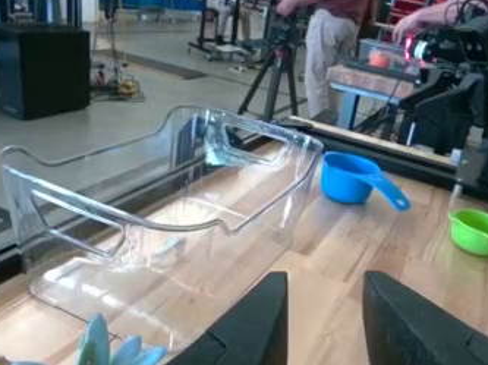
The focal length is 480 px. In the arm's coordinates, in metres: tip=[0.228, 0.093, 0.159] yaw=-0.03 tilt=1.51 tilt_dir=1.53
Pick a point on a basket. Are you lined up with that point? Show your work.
Basket: pixel (160, 208)
Where the gripper would land if lowered straight down: below the image
Gap right in the image ≈ -0.127 m
Gap up in the image ≈ 0.389 m
Image right, in the arm's axes = (cos(yaw), sin(yaw)) = (cos(-0.03), sin(-0.03)) = (1.000, -0.030)
Image up, in the arm's axes = (-sin(yaw), cos(yaw)) = (0.030, 1.000)
Move = gap right × image right + gap up × image up = -0.127 × (1.000, -0.030) + 0.389 × (0.030, 1.000) = (-0.115, 0.393) m
Target = tip + move = (0.228, 0.093) + (-0.115, 0.393) = (0.113, 0.486) m
Distance to move = √((-0.115)² + 0.393²) = 0.409 m
Lined up (within 0.02 m)? 0.409 ≥ 0.02, so no
